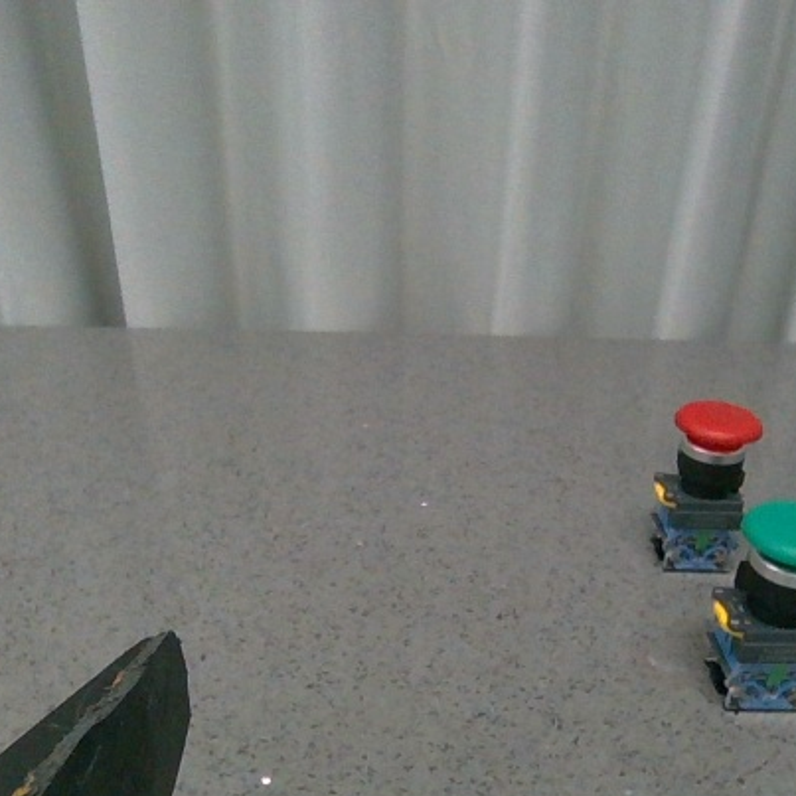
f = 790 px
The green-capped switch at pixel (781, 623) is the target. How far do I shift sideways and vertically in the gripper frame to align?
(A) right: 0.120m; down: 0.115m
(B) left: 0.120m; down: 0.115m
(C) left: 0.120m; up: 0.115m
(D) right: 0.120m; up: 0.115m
(A) right: 0.120m; down: 0.115m
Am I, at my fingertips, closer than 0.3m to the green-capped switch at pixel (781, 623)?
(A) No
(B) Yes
(B) Yes
